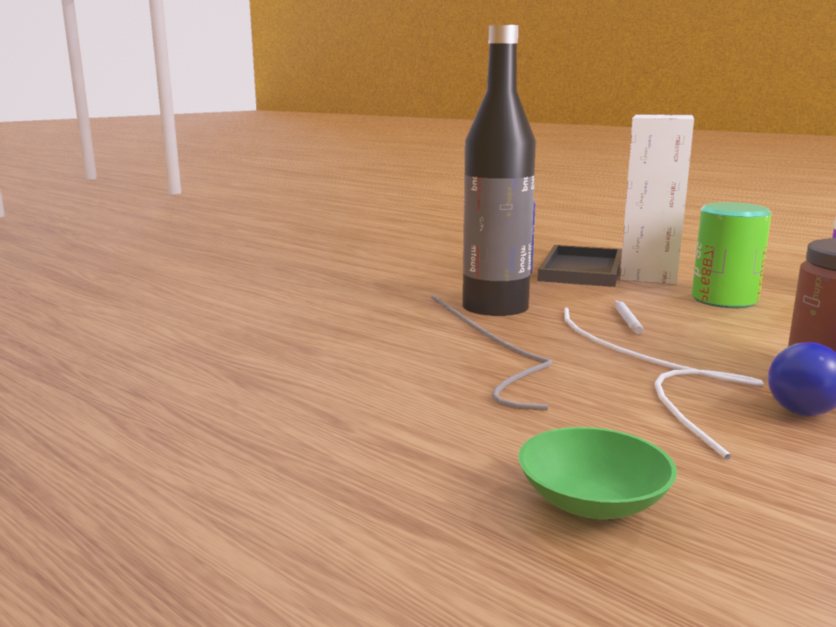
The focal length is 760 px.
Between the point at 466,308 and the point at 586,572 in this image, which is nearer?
the point at 586,572

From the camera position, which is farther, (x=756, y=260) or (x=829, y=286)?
(x=756, y=260)

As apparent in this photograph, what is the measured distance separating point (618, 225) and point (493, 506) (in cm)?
95.9

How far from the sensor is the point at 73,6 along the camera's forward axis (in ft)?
5.961

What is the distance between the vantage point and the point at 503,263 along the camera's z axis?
82.0 centimetres

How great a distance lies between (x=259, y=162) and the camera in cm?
229.3

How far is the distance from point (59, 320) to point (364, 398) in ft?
1.328

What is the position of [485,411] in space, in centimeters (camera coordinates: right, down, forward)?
(5.3, 7.7, 60.2)

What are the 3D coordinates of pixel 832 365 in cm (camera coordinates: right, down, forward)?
(30.7, 3.8, 56.5)

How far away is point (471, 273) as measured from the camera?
2.751 ft

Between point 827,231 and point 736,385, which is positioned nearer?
point 736,385

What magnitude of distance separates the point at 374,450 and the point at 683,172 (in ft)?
1.910

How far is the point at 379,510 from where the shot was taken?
0.466 metres

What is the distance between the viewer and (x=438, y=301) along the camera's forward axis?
880 mm

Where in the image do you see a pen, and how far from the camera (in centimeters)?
[629,318], 80.0 centimeters

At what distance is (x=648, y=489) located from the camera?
0.471 m

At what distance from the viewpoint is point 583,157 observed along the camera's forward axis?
241.2 cm

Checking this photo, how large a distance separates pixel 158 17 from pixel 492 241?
1125 millimetres
